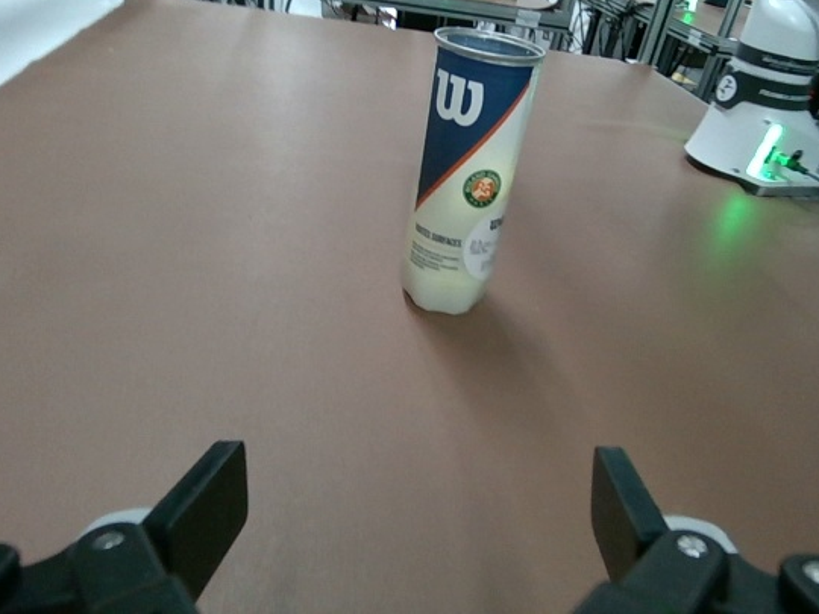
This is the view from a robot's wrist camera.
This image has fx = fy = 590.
[request] I want to know the distance between the gripper fingertips and the can. Use centimeters. Return JSON.
[reply] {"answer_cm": 28.1}
